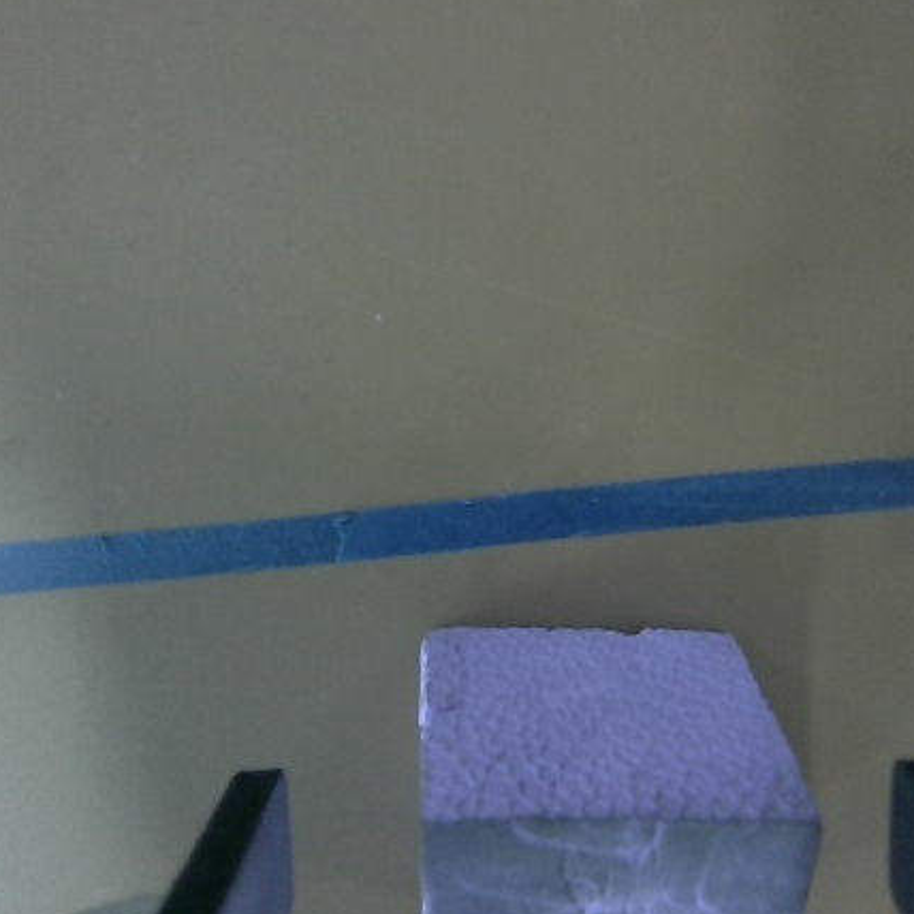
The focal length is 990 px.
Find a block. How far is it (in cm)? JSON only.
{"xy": [616, 793], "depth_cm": 13.9}
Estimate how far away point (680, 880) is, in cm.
13.6
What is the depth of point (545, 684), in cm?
16.9
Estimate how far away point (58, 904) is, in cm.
20.2
